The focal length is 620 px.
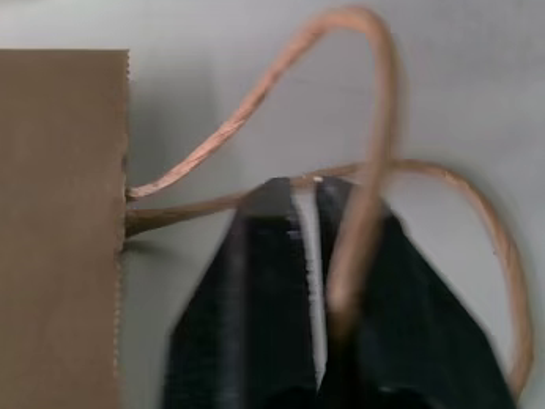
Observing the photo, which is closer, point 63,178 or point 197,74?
point 63,178

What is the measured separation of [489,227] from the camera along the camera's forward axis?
0.157 meters

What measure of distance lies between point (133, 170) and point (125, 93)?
2.3cm

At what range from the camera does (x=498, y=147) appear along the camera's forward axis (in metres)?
0.173

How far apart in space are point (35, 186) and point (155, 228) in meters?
0.033

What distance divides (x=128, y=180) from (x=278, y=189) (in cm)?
10.2

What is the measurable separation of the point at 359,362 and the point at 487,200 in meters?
0.110

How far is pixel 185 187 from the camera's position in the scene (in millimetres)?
172

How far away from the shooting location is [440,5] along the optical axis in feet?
0.695

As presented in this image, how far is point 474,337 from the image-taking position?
2.59 inches

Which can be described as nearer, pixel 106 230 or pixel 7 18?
pixel 106 230

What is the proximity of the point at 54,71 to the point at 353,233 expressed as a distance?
138 millimetres

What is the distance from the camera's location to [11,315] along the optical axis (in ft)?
0.453

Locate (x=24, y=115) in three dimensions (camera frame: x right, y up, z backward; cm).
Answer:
(-7.0, 2.5, -17.1)

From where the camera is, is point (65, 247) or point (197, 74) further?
point (197, 74)

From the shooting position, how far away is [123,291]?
0.157 m

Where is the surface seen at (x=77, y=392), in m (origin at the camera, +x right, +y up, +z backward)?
(-0.040, -0.039, -0.129)

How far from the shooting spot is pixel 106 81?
0.181 m

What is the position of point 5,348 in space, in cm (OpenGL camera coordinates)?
(-5.8, -3.1, -13.3)

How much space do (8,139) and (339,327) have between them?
0.131 m

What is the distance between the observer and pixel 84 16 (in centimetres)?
23.9
